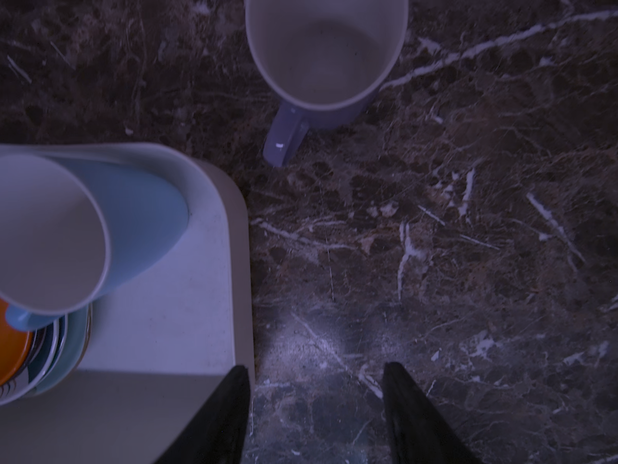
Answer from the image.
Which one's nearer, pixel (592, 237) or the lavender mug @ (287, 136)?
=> the lavender mug @ (287, 136)
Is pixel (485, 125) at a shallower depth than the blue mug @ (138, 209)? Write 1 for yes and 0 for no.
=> 0
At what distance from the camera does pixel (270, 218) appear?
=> 24.4 centimeters
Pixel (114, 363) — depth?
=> 27.9 centimeters
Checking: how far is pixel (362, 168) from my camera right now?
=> 23.2 centimeters
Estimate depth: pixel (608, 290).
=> 23.6 centimeters
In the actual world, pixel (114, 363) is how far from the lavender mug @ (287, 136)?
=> 29.0 centimeters
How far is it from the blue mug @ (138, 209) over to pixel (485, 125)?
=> 27.5 centimeters
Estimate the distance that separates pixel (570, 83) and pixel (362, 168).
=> 18.4 centimeters
